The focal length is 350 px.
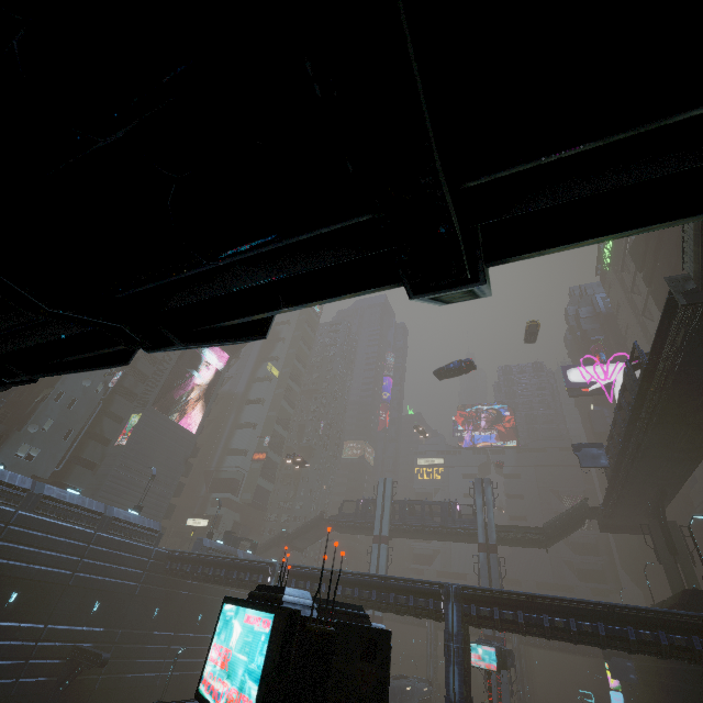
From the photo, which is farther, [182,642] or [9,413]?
[9,413]

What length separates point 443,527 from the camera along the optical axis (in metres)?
47.7

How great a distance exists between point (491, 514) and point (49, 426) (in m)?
52.1

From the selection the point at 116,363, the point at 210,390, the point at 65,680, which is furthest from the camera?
the point at 210,390

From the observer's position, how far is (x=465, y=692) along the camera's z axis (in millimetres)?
21641

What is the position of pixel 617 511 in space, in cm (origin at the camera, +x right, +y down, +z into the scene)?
(2984, 1790, 3938)

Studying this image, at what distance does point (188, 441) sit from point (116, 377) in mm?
12917

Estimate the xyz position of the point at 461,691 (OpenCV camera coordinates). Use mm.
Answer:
(6252, 19253, 19906)

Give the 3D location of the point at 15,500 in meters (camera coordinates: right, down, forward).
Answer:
(-23.36, 10.36, 24.47)

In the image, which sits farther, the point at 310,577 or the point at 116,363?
the point at 310,577

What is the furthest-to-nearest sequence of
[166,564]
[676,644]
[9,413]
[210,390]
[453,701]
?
1. [210,390]
2. [9,413]
3. [166,564]
4. [453,701]
5. [676,644]

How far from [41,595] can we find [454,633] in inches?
1117

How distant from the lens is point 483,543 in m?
43.7

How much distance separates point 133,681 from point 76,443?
23.4m

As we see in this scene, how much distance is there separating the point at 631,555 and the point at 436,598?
3361 inches

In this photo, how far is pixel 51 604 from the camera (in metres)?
25.2

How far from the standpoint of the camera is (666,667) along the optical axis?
83.6 feet

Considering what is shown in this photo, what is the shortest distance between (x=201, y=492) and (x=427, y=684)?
49025 mm

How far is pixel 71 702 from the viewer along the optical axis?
25.5 meters

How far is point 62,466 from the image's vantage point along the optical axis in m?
37.5

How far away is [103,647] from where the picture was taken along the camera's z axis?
27.6m

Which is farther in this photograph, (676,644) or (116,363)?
(676,644)

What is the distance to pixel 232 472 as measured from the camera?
70500 mm
